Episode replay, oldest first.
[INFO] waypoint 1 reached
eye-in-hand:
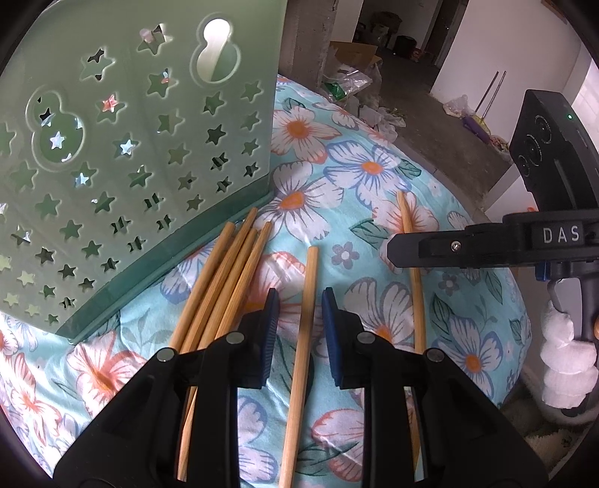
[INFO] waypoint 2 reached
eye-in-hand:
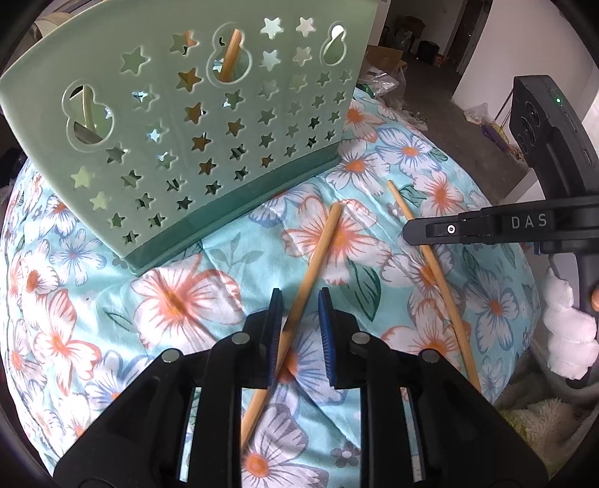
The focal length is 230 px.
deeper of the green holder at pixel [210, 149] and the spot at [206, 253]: The spot at [206, 253]
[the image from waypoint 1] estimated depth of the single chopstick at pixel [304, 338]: 10.8 centimetres
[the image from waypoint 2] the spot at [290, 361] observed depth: 10.9 centimetres
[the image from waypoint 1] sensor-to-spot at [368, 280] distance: 13.4 centimetres
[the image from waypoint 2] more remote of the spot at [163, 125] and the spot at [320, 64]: The spot at [320, 64]
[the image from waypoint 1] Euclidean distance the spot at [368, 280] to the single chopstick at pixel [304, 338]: 5.3 centimetres
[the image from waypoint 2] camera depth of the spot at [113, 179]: 7.2 centimetres
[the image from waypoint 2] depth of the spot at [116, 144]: 6.2 centimetres
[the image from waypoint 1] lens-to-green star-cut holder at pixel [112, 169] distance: 5.9 centimetres
